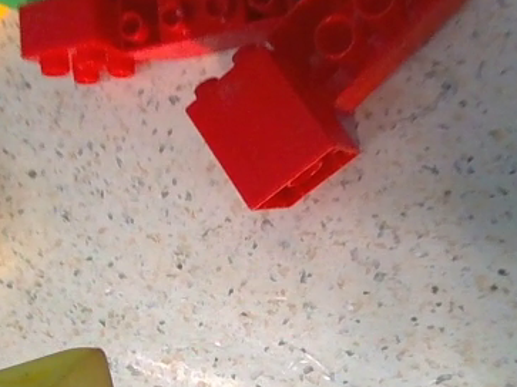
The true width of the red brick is 3.7 cm.
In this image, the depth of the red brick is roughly 16.0 cm.
